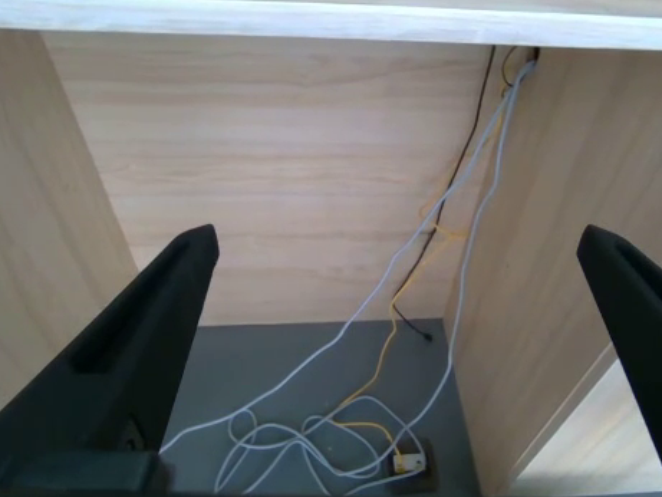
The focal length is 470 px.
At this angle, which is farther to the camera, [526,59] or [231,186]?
[231,186]

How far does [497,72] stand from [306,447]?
841 mm

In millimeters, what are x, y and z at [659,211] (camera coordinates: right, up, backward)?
(338, 38, -468)

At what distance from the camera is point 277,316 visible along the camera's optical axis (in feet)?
4.029

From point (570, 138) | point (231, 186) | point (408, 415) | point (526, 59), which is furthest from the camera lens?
point (408, 415)

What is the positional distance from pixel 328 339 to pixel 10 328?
699mm

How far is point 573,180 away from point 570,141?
5.4 cm

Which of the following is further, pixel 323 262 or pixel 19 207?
pixel 323 262

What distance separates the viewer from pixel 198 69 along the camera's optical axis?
2.608 ft

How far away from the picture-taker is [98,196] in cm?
91.3

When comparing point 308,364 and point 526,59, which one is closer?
point 526,59

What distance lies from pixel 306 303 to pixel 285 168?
400mm

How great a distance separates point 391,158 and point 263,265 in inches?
15.21

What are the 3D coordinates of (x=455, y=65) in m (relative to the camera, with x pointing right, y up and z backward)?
(0.210, 0.304, -0.792)

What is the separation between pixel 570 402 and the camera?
0.637 m

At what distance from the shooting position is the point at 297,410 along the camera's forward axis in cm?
110.1

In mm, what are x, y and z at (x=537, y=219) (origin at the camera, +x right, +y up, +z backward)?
(324, 45, -726)

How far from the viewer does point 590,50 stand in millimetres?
594

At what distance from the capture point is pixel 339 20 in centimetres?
25.7

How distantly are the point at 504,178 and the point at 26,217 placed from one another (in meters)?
0.751

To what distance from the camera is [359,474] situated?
1.012 metres

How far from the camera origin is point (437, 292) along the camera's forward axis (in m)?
1.188

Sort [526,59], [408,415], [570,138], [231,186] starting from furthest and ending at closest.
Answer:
[408,415] > [231,186] > [526,59] > [570,138]
